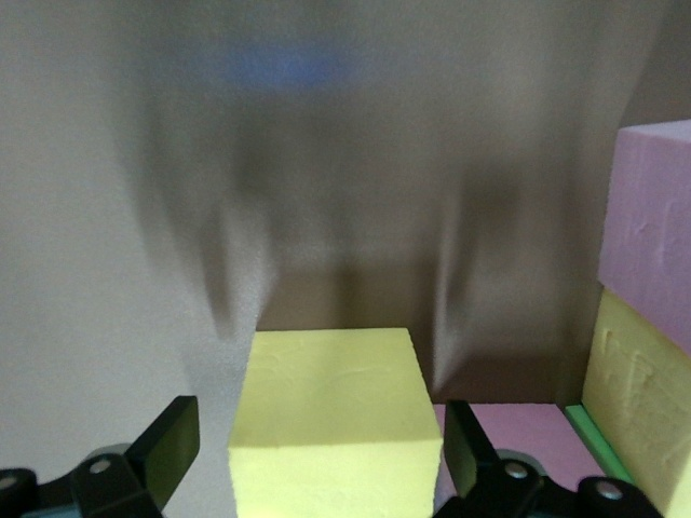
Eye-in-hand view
Question: So how far away from us is the pink block at x=648, y=227 in this picture? Use a full sentence.
Answer: Seen from the camera, the pink block at x=648, y=227 lies at a depth of 13.3 cm.

Question: Work out how far pixel x=150, y=298 is from the camera's viewpoint. Use a full sentence.
Answer: The distance between the camera and pixel x=150, y=298 comes out to 16.4 cm.

Question: i need the depth for pixel x=243, y=155
Use a full sentence.
Answer: From where the picture was taken, pixel x=243, y=155 is about 14.3 cm away.

Question: What's the range from the camera to pixel x=295, y=455? Use a full sentence.
Answer: Relative to the camera, pixel x=295, y=455 sits at a depth of 11.8 cm.

Question: Is pixel x=441, y=379 more distant from the camera than 23 cm? True or false?
Answer: False

Question: How far is pixel x=497, y=485 from me, looking through this camera? Use a full sentence.
Answer: Pixel x=497, y=485 is at a depth of 9.9 cm.

Question: Depth reading at pixel x=656, y=216? Use a full sentence.
Answer: The distance between the lens and pixel x=656, y=216 is 12.9 cm.

Question: How far is pixel x=655, y=256 from the pink block at x=648, y=227? Tell me briefly.
Answer: Straight-line distance, pixel x=655, y=256 to the pink block at x=648, y=227: 1.0 cm.

